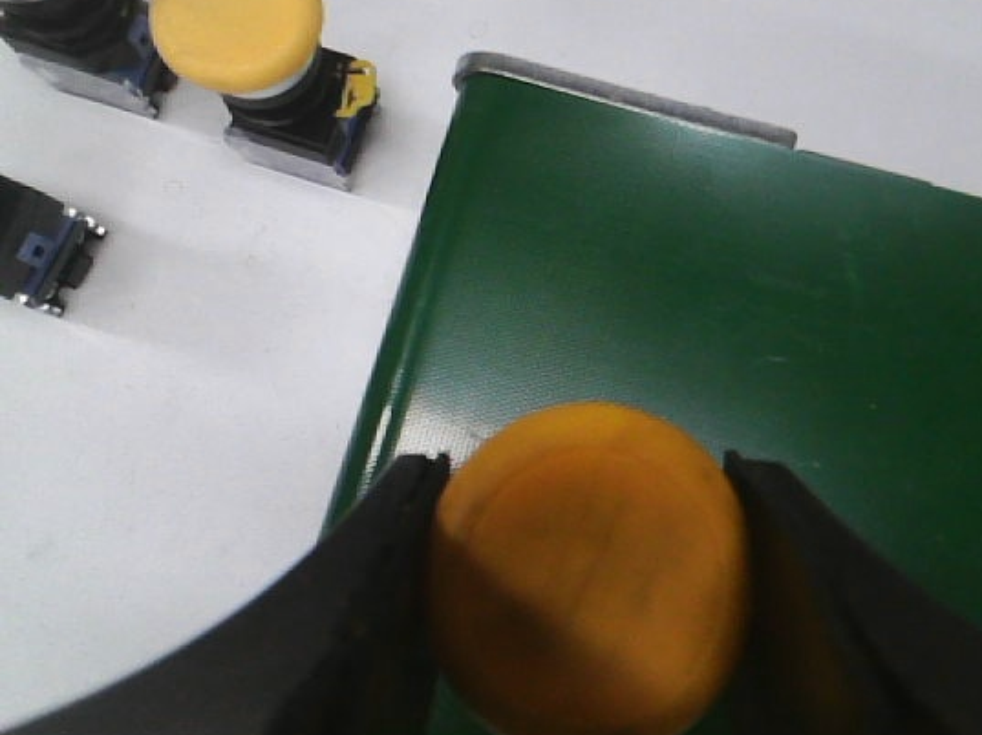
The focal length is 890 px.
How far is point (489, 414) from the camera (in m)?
0.192
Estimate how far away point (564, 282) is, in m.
0.198
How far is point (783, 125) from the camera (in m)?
0.283
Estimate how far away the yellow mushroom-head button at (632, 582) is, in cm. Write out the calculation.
True size ≈ 3.7 cm
Opposite edges: (428, 582), (747, 582)
Apparent size = 747 - 428 = 319 px
Depth = focal length * true size / apparent size = 890 * 3.7 / 319 = 10.3 cm
